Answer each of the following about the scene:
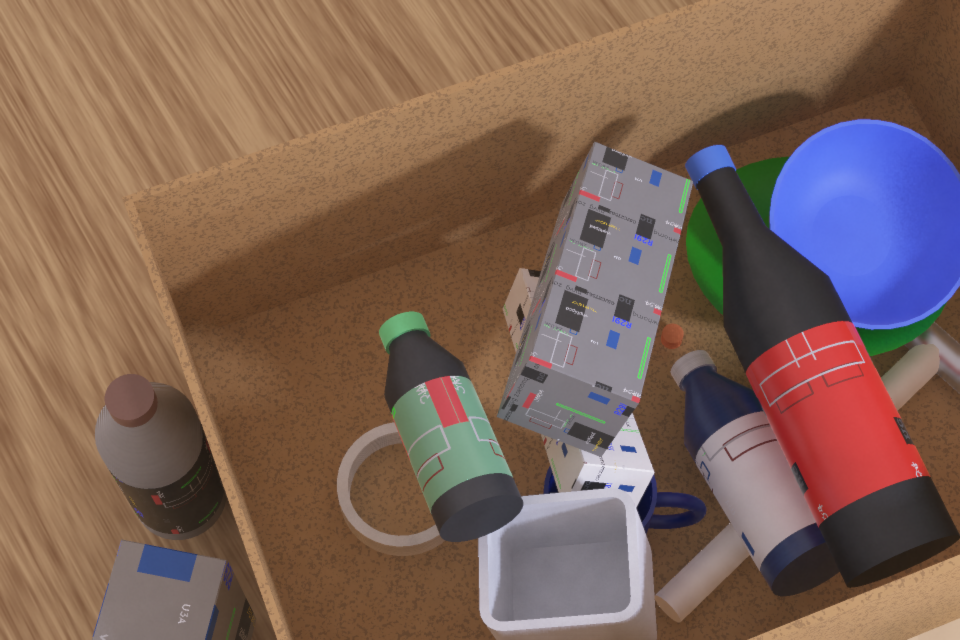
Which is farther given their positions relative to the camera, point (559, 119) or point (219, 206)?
point (559, 119)

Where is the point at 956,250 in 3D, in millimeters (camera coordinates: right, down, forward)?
(340, -50, 1222)

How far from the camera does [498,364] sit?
49.39 inches

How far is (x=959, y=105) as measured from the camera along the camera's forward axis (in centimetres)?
126.8

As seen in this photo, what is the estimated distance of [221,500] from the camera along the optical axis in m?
1.199

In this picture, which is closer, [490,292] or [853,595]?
[853,595]

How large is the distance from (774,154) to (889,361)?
0.187 m

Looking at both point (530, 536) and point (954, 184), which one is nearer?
point (530, 536)

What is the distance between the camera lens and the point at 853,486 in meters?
1.044

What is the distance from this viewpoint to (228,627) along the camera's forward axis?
1.087 m

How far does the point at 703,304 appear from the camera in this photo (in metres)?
1.274

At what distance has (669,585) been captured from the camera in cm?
116.7

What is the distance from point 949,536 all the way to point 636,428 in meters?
0.203

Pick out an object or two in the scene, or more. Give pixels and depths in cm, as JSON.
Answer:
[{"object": "cap", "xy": [672, 336], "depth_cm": 125.1}, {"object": "bin", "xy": [569, 570], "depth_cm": 110.2}]

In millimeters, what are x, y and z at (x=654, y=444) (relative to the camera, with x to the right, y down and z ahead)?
(125, 89, 1230)

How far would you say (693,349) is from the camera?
1.259m

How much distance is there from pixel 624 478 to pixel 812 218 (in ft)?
0.952

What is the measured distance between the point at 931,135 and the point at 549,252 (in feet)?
1.257
